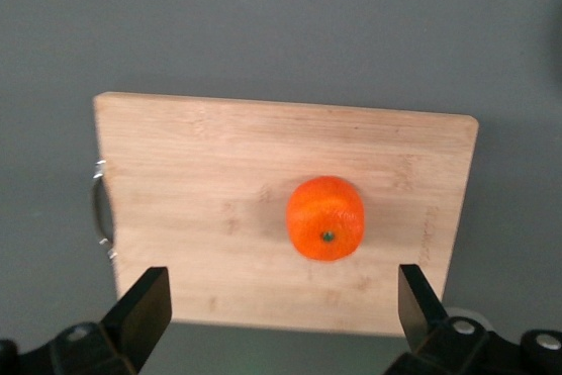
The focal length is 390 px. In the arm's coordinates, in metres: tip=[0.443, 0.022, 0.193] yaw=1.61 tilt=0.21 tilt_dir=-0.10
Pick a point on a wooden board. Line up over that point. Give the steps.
Wooden board: at (202, 171)
Where the gripper would land: (304, 149)
Error right in the image ≈ -0.093 m
Error up in the image ≈ -0.019 m
Image right, in the arm's axes = (cos(yaw), sin(yaw)) = (cos(1.61), sin(1.61)) = (-0.039, 0.999)
Image up, in the arm's axes = (-sin(yaw), cos(yaw)) = (-0.999, -0.039)
Move = error right × image right + error up × image up = -0.093 × (-0.039, 0.999) + (-0.019) × (-0.999, -0.039) = (0.023, -0.092) m
Target = tip + move = (0.443, 0.022) + (0.023, -0.092) = (0.466, -0.070) m
Distance to move = √(0.023² + (-0.092)²) = 0.095 m
Lined up before the move (within 0.02 m)? 0.095 ≥ 0.02, so no
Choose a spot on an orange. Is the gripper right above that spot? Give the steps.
Orange: at (323, 206)
Where the gripper would land: (304, 149)
Error right in the image ≈ 0.016 m
Error up in the image ≈ -0.032 m
Image right, in the arm's axes = (cos(yaw), sin(yaw)) = (cos(1.61), sin(1.61)) = (-0.039, 0.999)
Image up, in the arm's axes = (-sin(yaw), cos(yaw)) = (-0.999, -0.039)
Move = error right × image right + error up × image up = 0.016 × (-0.039, 0.999) + (-0.032) × (-0.999, -0.039) = (0.031, 0.017) m
Target = tip + move = (0.443, 0.022) + (0.031, 0.017) = (0.474, 0.039) m
Distance to move = √(0.031² + 0.017²) = 0.035 m
Lined up (within 0.02 m)? 0.035 ≥ 0.02, so no
